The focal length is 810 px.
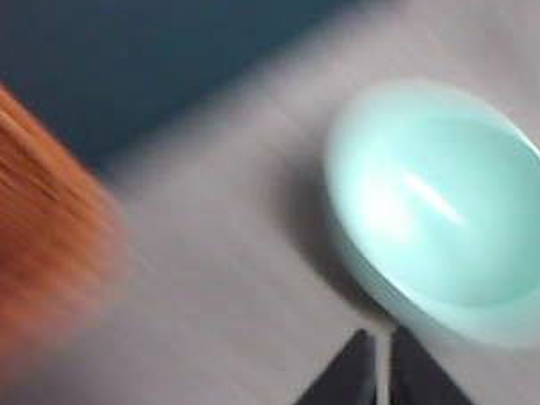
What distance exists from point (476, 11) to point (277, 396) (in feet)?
0.972

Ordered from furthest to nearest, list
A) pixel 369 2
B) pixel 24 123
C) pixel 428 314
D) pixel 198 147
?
1. pixel 369 2
2. pixel 198 147
3. pixel 428 314
4. pixel 24 123

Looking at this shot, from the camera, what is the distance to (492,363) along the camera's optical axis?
396mm

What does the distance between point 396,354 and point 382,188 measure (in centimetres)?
31.4

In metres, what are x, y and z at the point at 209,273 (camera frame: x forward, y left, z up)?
(0.384, 0.027, -0.033)

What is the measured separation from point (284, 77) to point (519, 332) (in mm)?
188

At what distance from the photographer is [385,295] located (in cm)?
37.0

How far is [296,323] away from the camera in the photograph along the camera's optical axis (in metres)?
0.382

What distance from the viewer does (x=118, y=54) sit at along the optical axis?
431 millimetres

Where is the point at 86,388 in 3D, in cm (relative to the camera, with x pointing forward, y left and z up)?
(34.7, 7.3, -7.5)

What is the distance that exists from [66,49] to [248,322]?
0.168m

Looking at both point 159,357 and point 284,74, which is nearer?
point 159,357

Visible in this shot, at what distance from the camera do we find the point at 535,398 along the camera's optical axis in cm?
39.0

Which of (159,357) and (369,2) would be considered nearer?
(159,357)

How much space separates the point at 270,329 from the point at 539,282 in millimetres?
126

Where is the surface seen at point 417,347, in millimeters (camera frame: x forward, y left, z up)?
(111, -20, -20)

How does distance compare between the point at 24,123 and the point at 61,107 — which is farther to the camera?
the point at 61,107

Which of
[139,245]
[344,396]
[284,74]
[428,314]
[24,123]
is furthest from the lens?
[284,74]

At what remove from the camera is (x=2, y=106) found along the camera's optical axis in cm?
32.9

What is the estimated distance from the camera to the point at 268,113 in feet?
1.439

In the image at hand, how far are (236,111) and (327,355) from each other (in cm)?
13.9

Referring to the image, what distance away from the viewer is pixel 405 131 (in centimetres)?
41.2

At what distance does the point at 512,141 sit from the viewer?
1.288ft
